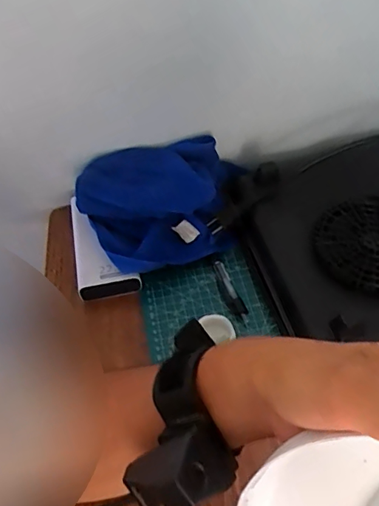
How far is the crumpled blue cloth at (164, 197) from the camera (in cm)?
55.0
